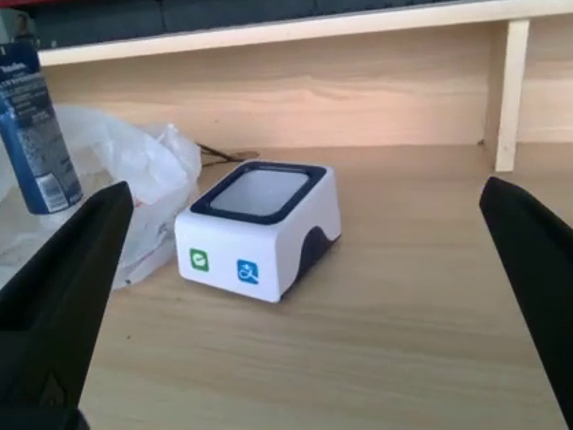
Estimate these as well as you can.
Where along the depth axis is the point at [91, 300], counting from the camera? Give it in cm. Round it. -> Approximately 9 cm.
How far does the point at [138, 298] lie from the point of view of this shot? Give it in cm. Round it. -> Approximately 34 cm.
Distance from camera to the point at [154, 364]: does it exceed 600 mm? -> No.
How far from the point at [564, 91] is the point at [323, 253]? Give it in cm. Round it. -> Approximately 35 cm.
